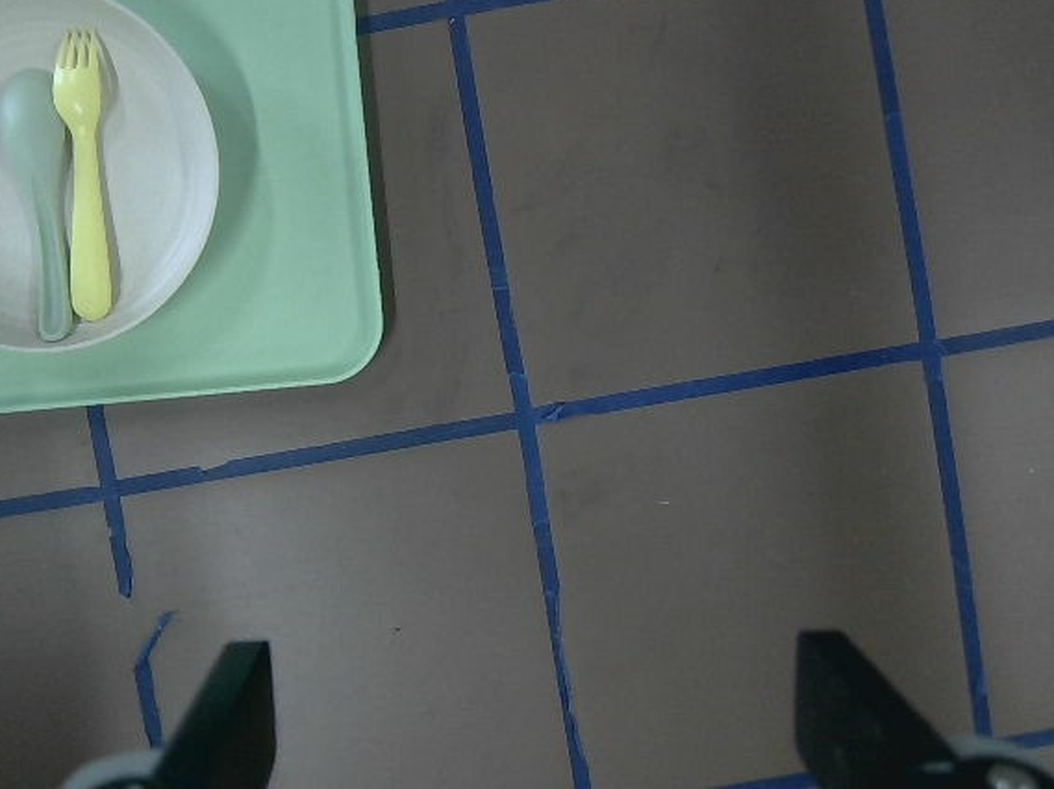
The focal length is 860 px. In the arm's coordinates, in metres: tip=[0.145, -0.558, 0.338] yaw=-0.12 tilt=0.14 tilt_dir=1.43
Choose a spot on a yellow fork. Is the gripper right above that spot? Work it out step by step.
Yellow fork: pixel (76, 67)
Where the gripper would land: (491, 467)
Offset right in the picture ≈ -0.226 m
Offset up in the picture ≈ 0.229 m
Picture right, in the arm's axes = (cos(yaw), sin(yaw)) = (cos(-0.12), sin(-0.12)) = (0.993, -0.120)
Picture up, in the arm's axes = (-sin(yaw), cos(yaw)) = (0.120, 0.993)
Move = offset right * picture right + offset up * picture up = -0.226 * (0.993, -0.120) + 0.229 * (0.120, 0.993) = (-0.197, 0.255) m
Target = tip + move = (0.145, -0.558) + (-0.197, 0.255) = (-0.052, -0.303) m
Length of the move = sqrt((-0.197)^2 + 0.255^2) = 0.322 m
Lined up (within 0.02 m)? 0.322 >= 0.02, so no
